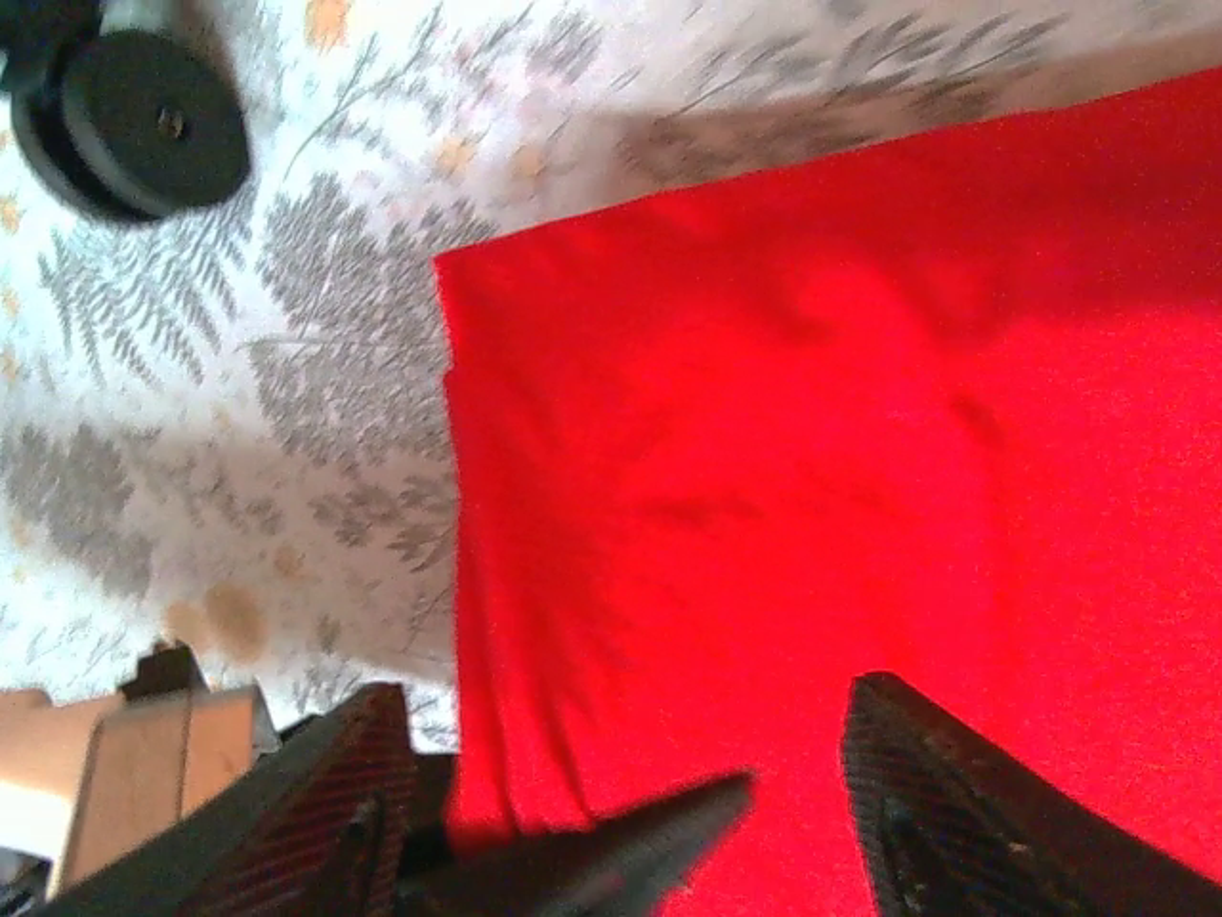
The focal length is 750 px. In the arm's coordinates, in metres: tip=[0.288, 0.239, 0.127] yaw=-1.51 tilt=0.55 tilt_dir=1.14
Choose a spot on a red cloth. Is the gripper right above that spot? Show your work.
Red cloth: at (804, 428)
Where the gripper would land: (813, 524)
Gap right in the image ≈ -0.004 m
Gap up in the image ≈ 0.022 m
Image right, in the arm's axes = (cos(yaw), sin(yaw)) = (cos(-1.51), sin(-1.51)) = (0.061, -0.998)
Image up, in the arm's axes = (-sin(yaw), cos(yaw)) = (0.998, 0.061)
Move = gap right × image right + gap up × image up = -0.004 × (0.061, -0.998) + 0.022 × (0.998, 0.061) = (0.022, 0.005) m
Goal = tip + move = (0.288, 0.239) + (0.022, 0.005) = (0.310, 0.244) m
Distance to move = √(0.022² + 0.005²) = 0.023 m
Lined up (within 0.02 m)? 0.023 ≥ 0.02, so no
